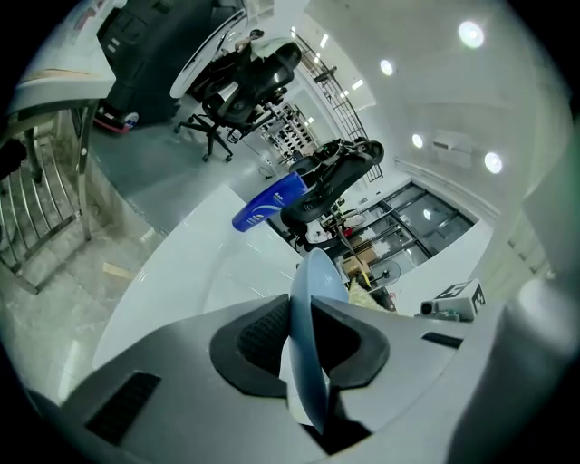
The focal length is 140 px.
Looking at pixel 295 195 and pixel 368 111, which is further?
pixel 368 111

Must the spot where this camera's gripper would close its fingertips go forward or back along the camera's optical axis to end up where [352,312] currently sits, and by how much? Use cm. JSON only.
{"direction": "back", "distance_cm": 3.7}

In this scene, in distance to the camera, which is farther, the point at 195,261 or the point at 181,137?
the point at 181,137

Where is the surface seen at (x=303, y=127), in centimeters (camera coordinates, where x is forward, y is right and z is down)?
(439.6, 35.3, -381.8)

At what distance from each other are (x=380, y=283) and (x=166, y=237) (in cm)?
406.1

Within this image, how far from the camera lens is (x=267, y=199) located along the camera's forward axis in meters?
0.255

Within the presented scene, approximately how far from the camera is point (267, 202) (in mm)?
258

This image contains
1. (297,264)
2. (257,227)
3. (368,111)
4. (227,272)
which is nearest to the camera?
(227,272)

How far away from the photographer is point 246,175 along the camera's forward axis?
1.592 m

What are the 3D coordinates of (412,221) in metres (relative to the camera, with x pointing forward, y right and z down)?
(3.874, 4.141, -0.282)

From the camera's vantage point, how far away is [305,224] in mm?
867

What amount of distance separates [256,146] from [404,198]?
222.31 inches

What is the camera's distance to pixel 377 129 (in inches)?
169.10

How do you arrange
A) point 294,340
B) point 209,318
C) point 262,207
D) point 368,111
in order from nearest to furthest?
point 209,318
point 294,340
point 262,207
point 368,111

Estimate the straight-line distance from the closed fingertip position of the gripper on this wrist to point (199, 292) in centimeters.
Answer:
16.3

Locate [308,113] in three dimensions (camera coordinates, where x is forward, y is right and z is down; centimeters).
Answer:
(418.4, 55.6, -432.7)

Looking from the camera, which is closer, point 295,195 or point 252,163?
point 295,195

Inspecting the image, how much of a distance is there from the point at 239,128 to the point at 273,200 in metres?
1.202

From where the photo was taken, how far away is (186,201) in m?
0.719

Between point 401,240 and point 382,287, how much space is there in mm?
2139

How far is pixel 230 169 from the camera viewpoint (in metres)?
1.341

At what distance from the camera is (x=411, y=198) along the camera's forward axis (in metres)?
4.358

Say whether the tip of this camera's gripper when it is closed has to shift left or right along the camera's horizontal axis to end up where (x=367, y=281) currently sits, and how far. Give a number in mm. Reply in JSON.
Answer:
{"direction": "right", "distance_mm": 1721}

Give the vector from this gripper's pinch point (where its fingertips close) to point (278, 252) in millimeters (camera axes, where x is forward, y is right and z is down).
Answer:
(293, -53, 15)

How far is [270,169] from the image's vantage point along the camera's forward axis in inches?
99.69

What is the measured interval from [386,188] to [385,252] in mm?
2951

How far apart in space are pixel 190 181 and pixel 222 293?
96.7 cm
